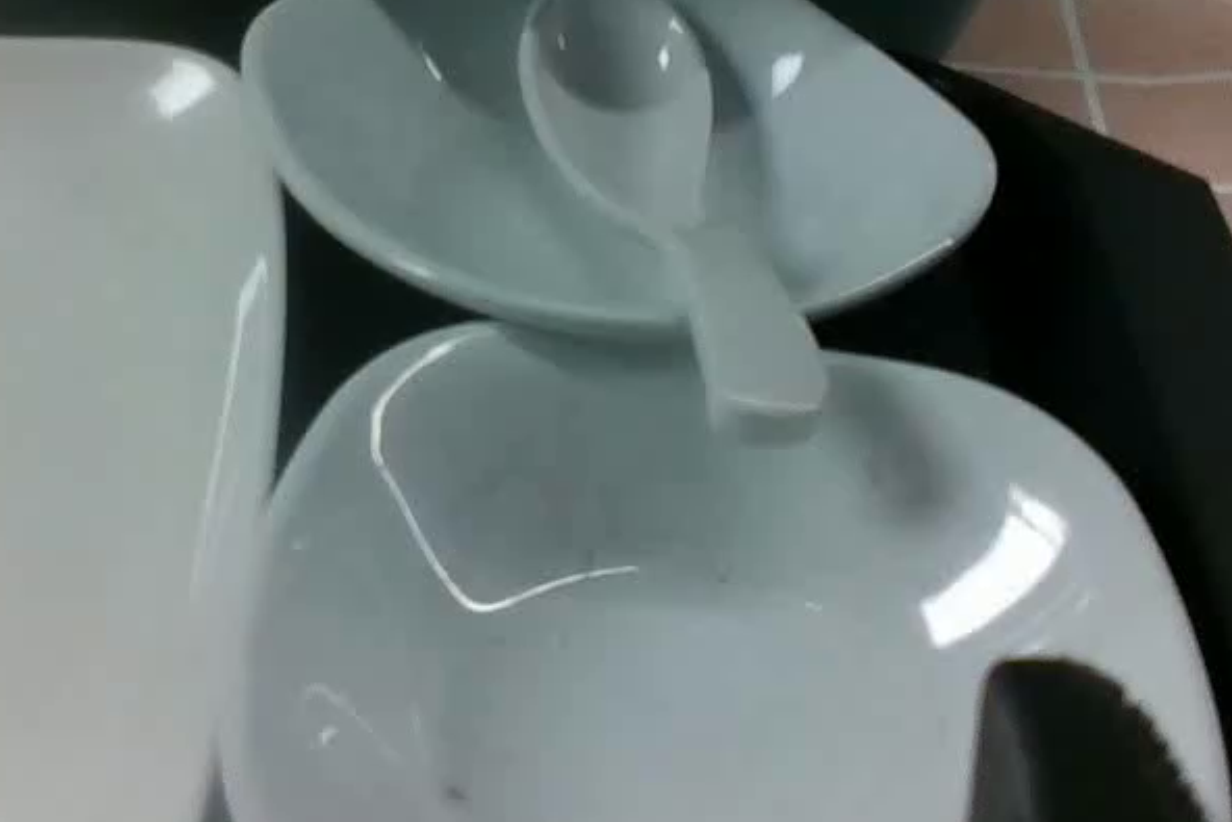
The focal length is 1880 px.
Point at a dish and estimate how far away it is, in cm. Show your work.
Pixel: (631, 633)
Edges: (242, 670), (1203, 670)
Span in the image = 1203 - 242 = 961 px
True span ≈ 13.4 cm
Depth = focal length · true span / span in the image = 1880 · 13.4 / 961 = 26.2 cm
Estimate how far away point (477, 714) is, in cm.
27.3
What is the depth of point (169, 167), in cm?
34.7
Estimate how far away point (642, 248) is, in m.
0.345
